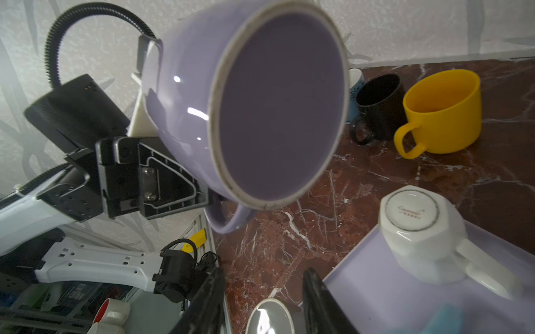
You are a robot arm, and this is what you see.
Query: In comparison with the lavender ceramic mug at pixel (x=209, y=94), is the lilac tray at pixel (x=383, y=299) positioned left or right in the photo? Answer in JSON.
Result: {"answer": "right"}
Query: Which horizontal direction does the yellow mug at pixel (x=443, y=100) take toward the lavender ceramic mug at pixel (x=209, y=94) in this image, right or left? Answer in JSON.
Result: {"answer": "left"}
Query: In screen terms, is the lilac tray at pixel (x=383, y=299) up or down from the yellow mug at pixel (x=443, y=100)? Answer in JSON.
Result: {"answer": "down"}
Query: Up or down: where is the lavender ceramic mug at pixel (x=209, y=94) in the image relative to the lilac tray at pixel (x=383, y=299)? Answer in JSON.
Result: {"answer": "up"}
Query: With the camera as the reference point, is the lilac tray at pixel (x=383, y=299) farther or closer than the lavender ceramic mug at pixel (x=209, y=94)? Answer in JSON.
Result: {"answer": "farther"}
